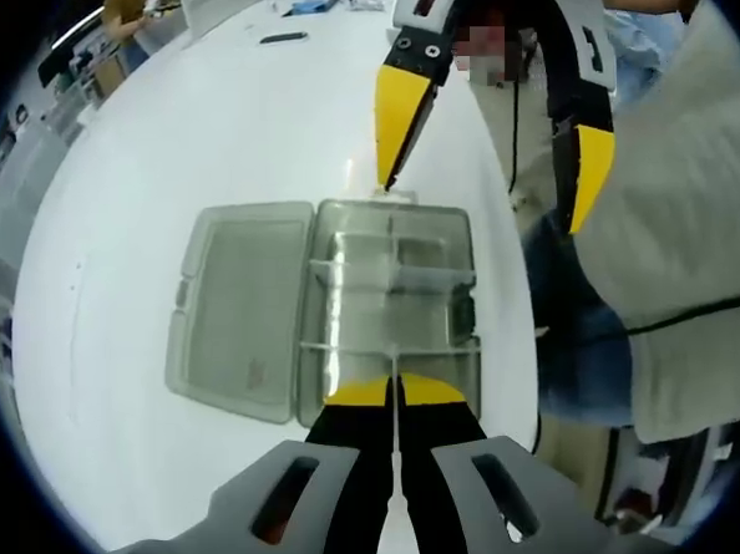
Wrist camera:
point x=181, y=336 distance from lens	0.18 m
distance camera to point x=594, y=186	0.07 m
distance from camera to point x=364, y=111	0.30 m
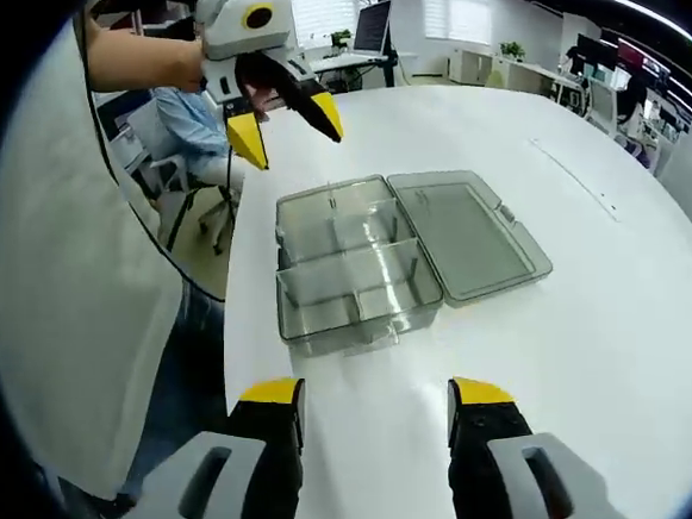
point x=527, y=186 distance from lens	0.29 m
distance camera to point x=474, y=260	0.22 m
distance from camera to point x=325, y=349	0.20 m
